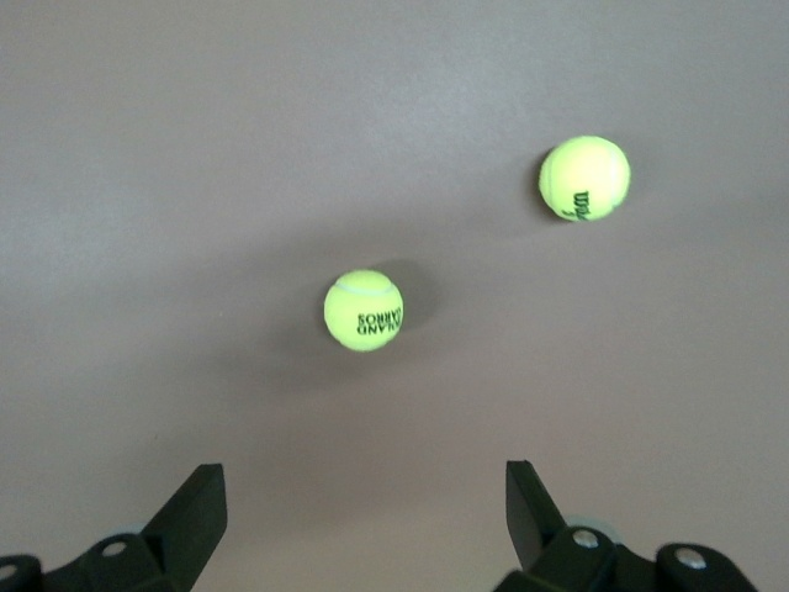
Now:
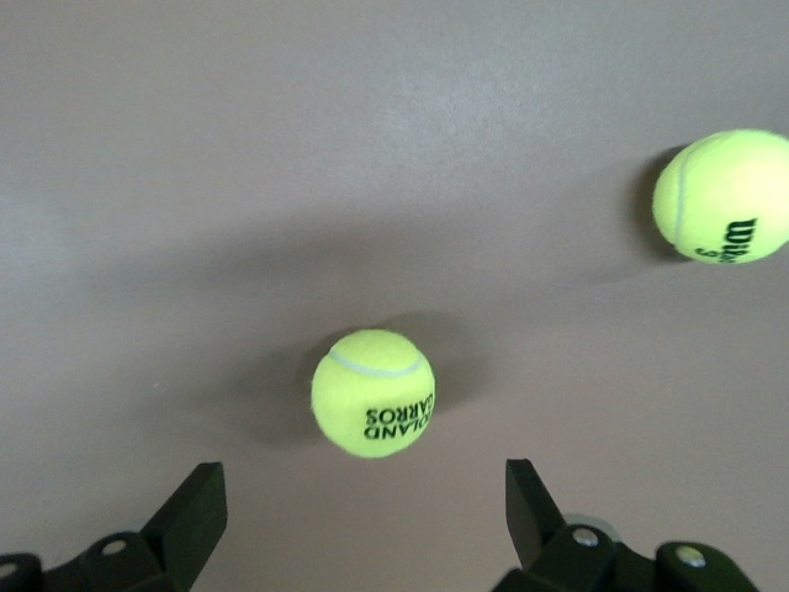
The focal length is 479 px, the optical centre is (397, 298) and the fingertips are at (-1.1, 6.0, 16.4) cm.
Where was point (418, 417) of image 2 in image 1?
[390, 321]
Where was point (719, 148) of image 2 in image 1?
[568, 148]
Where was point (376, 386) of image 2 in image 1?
[363, 301]
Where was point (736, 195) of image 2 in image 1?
[576, 177]
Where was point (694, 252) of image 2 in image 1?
[562, 213]
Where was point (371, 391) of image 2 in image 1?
[360, 304]
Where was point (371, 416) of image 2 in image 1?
[361, 319]
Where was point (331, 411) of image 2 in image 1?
[335, 318]
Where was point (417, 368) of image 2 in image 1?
[389, 291]
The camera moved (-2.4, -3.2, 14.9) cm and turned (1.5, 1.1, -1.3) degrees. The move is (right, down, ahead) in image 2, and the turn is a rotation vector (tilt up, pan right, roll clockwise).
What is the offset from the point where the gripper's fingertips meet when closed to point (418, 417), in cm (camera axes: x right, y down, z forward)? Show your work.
In image 1: (390, 321)
Lens distortion: small
Without the rotation = (390, 321) rotated by (-1.5, -1.1, 1.3) degrees = (380, 333)
Disparity in y = 333 - 417 = -84 px
Pixels from centre = 333 - 298 = 35 px
Depth = (focal length · move down - pixels from centre · move ahead) / disparity = (479 · (-3.2) - 35 · 14.9) / (-84) = (-1532.8 - 521.5) / (-84) = -2054.3 / (-84) = 24.5 cm
Right of the camera = (x - centre x) · depth / focal length = (418 - 397) · 24.5 / 479 = 1.1 cm
Down from the camera = (y - centre y) · depth / focal length = (417 - 298) · 24.5 / 479 = 6.1 cm
From the fingertips = (right, down, depth) - fingertips = (1.1, 6.1, 24.5) - (-1.1, 6.0, 16.4) = (2.2, 0.1, 8.1) cm
Between the fingers? no
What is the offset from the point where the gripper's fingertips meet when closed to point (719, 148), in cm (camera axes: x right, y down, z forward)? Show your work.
In image 1: (568, 148)
Lens distortion: small
Without the rotation = (568, 148) rotated by (-1.5, -1.1, 1.3) degrees = (560, 166)
Disparity in x = 560 - 719 = -159 px
Pixels from centre = 560 - 397 = 163 px
Depth = (focal length · move right - pixels from centre · move ahead) / disparity = (479 · (-2.4) - 163 · 14.9) / (-159) = (-1149.6 - 2428.7) / (-159) = -3578.3 / (-159) = 22.5 cm
Right of the camera ≈ 15.3 cm
Down from the camera ≈ -7.1 cm
From the fingertips = (right, down, depth) - fingertips = (15.3, -7.1, 22.5) - (-1.1, 6.0, 16.4) = (16.4, -13.1, 6.1) cm
Between the fingers? no
